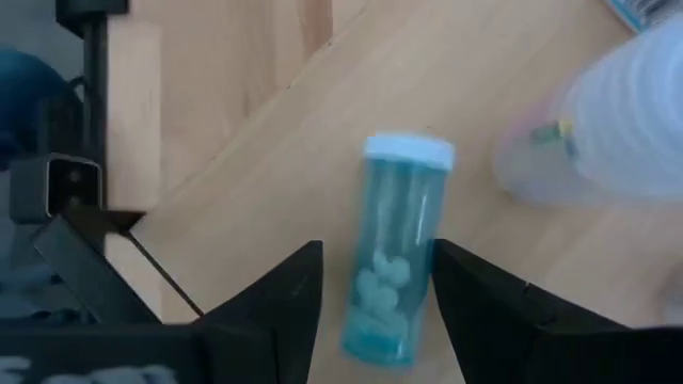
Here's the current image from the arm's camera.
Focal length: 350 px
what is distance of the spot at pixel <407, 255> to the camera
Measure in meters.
That's 0.096 m.
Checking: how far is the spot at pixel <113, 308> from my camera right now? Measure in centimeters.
The camera is 8.0 cm from the spot at pixel <113, 308>.
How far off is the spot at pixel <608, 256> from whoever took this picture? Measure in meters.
0.107 m.
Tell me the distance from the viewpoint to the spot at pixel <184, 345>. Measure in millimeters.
Roughly 34 mm from the viewpoint.
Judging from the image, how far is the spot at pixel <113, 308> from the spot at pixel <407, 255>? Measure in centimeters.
Estimated: 7.5 cm.
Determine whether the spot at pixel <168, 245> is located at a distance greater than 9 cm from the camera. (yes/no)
Yes
